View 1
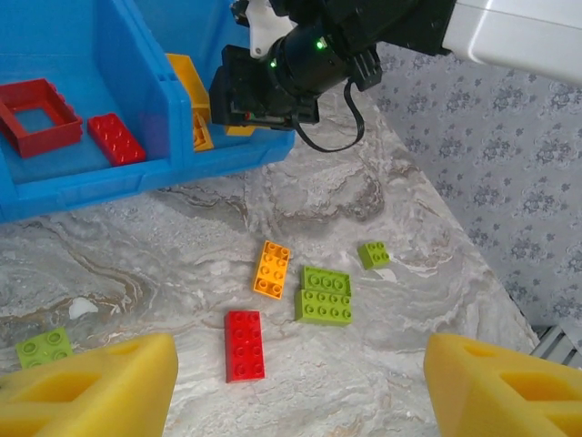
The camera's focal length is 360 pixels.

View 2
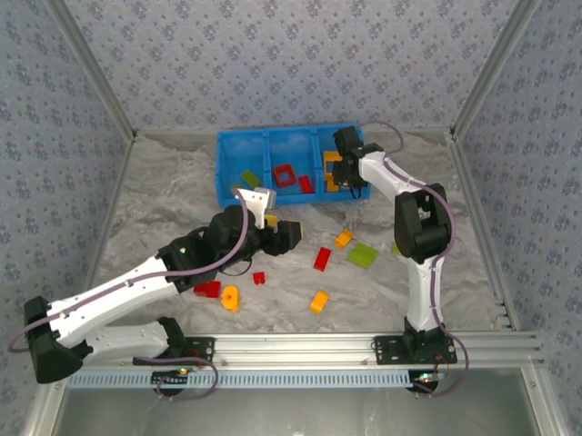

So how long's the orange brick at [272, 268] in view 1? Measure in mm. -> 60
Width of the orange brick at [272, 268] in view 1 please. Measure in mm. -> 32
